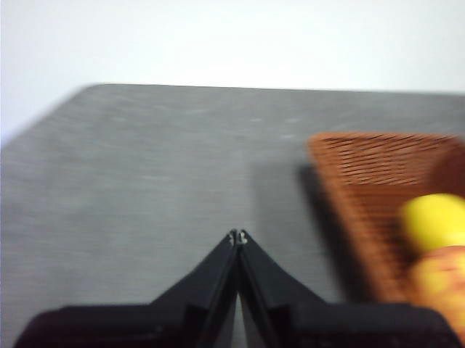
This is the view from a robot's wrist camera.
depth of the basket at (371,196) ... 37.6 cm
the basket at (371,196) horizontal side vs hand ... right
